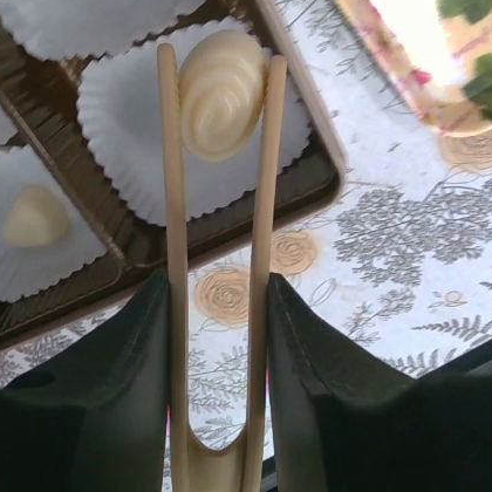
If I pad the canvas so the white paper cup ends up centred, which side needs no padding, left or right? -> right
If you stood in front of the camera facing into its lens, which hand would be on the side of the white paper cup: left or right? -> right
